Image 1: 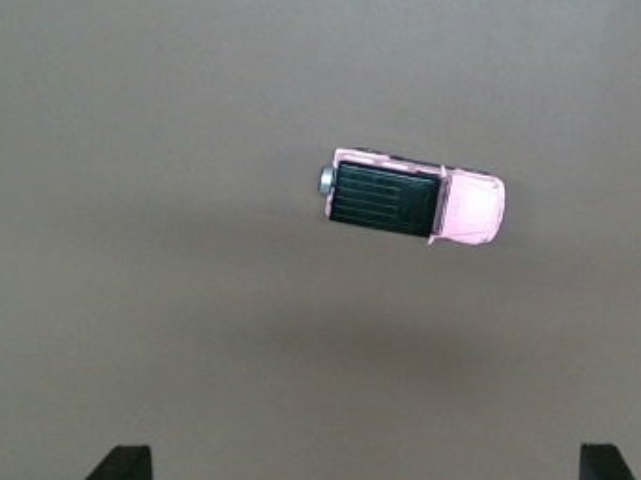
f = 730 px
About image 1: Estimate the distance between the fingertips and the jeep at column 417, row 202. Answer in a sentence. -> The straight-line distance between the gripper tips and the jeep at column 417, row 202 is 33.5 centimeters.
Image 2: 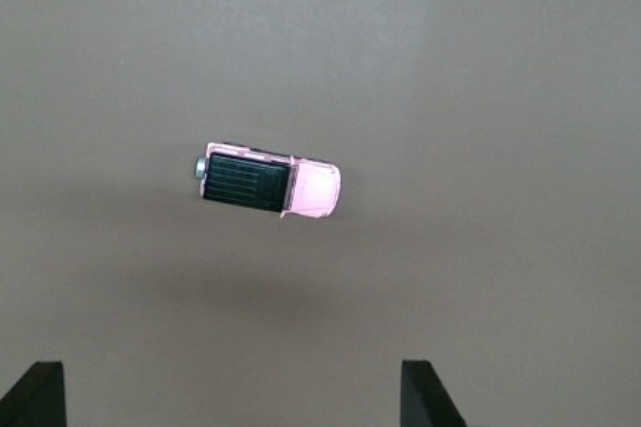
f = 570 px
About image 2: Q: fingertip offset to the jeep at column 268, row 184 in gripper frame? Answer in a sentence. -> The hand-frame displacement from the fingertips to the jeep at column 268, row 184 is 0.9 centimeters right, 0.8 centimeters up and 33.5 centimeters forward.
